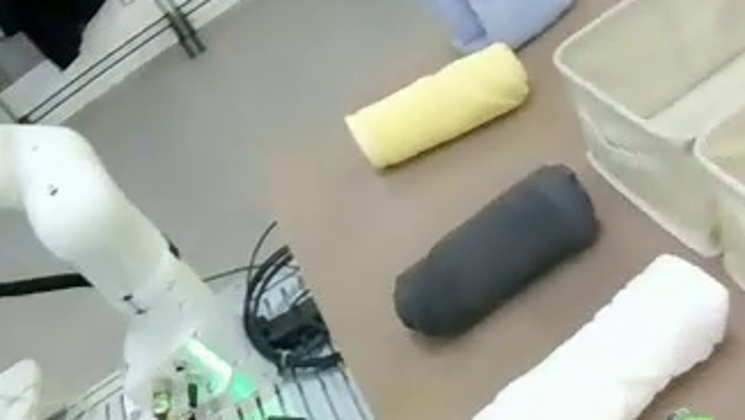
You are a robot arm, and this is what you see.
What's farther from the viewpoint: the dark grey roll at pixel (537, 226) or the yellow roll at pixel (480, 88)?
The yellow roll.
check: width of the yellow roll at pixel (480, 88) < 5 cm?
No.
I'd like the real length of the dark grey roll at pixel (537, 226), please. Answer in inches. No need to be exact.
8 in.
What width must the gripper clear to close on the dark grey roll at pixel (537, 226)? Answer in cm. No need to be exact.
8 cm.
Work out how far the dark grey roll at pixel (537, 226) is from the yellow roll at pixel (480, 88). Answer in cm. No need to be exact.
26 cm.
